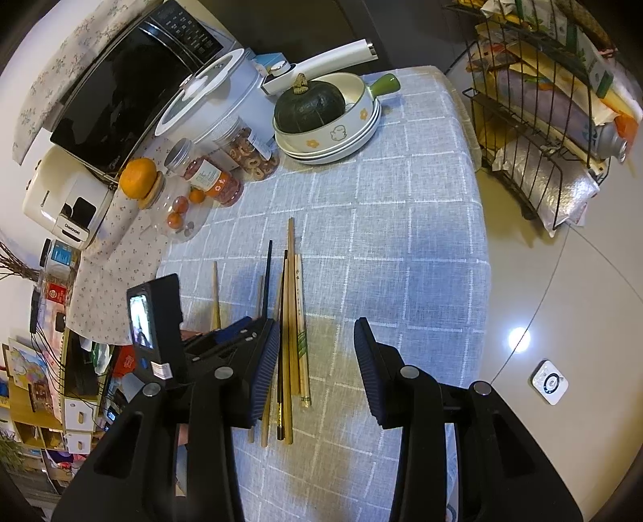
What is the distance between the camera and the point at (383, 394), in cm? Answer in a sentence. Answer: From the lens, the point at (383, 394) is about 7.2 centimeters away.
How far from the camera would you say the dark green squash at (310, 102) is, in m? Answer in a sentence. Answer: The dark green squash at (310, 102) lies at roughly 0.271 meters from the camera.
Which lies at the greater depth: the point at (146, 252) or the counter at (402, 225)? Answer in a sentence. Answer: Of the point at (146, 252) and the counter at (402, 225), the one farther from the camera is the point at (146, 252).
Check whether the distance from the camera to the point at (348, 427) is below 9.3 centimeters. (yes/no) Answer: No
